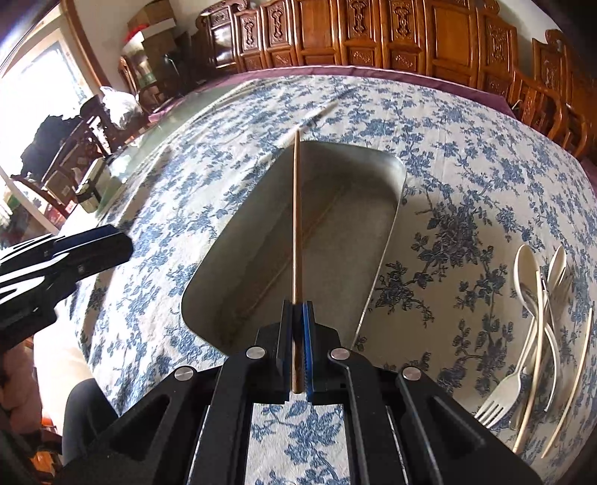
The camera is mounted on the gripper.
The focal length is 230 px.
Q: Does the surface at x=489, y=198 sit beyond the 8cm mark from the camera? Yes or no?
A: Yes.
Q: The surface at x=409, y=85 is how far from the camera?
A: 40.0cm.
Q: How much distance separates the camera from the surface at x=349, y=156?
A: 21.5cm.
Q: distance from camera to the surface at x=371, y=110?
A: 34.3cm.
Q: For this image, determine the depth of the surface at x=137, y=322.
A: 21.0cm.
Q: distance camera the surface at x=238, y=269
A: 20.6cm.
Q: How far away does the surface at x=417, y=297 sit from the point where this was shot?
A: 17.2cm.
